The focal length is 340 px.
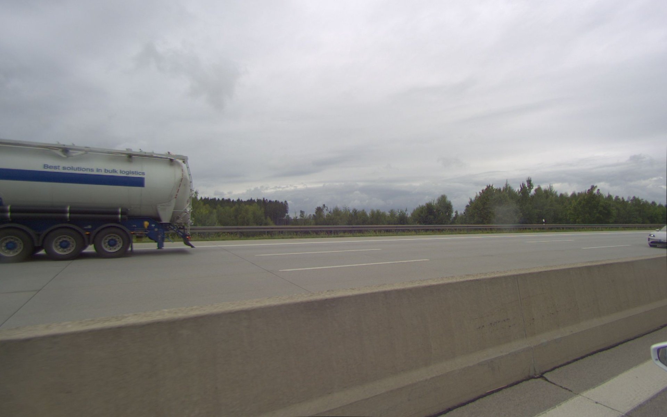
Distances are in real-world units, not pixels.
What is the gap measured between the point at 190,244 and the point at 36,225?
539cm

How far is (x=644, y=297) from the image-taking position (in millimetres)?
4768

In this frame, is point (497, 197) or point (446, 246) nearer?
point (446, 246)

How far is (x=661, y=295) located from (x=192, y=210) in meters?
13.6

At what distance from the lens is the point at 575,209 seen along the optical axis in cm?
5522

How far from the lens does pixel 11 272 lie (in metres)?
8.77

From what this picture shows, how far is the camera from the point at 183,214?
529 inches

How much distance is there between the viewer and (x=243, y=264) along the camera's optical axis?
10502 mm

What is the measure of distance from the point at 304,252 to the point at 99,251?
7.58m

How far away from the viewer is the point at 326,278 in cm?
867

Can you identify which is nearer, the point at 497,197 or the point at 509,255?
the point at 509,255

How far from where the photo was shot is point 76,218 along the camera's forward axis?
11.7 meters

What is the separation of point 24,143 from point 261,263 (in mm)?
8573

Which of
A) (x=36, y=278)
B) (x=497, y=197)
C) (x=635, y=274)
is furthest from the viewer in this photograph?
(x=497, y=197)

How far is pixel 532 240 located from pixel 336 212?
195 ft

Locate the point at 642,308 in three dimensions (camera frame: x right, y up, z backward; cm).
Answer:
(410, -125, -458)

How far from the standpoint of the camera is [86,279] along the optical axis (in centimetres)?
825

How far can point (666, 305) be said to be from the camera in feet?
16.5

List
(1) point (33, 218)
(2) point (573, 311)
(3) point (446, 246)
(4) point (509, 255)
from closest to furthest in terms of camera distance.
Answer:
(2) point (573, 311) < (1) point (33, 218) < (4) point (509, 255) < (3) point (446, 246)

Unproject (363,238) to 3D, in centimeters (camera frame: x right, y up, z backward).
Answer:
(161, -156, -2032)

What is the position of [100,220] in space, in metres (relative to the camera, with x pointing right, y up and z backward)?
(-8.35, -0.33, -12.11)

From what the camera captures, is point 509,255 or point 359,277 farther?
point 509,255

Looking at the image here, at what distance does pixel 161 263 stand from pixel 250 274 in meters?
3.43
